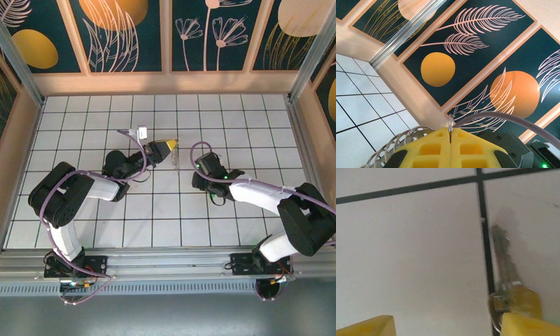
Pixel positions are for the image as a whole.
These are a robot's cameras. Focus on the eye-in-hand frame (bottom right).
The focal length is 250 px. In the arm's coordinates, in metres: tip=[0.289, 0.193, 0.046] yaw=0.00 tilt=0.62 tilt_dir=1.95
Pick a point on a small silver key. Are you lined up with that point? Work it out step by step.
Small silver key: pixel (505, 271)
Spot straight below the gripper: (466, 309)
Gap right in the image ≈ 0.021 m
Gap up in the image ≈ 0.019 m
Image right, in the arm's axes = (cos(yaw), sin(yaw)) = (cos(0.00), sin(0.00)) = (1.000, 0.000)
Image up, in the arm's axes = (-sin(yaw), cos(yaw)) = (0.000, 1.000)
Move = gap right * image right + gap up * image up = 0.021 * (1.000, 0.000) + 0.019 * (0.000, 1.000) = (0.021, 0.019) m
Goal = tip + move = (0.289, 0.193) + (0.021, 0.019) = (0.310, 0.212) m
Length of the move = sqrt(0.021^2 + 0.019^2) = 0.028 m
Lined up (within 0.02 m)? 0.028 >= 0.02, so no
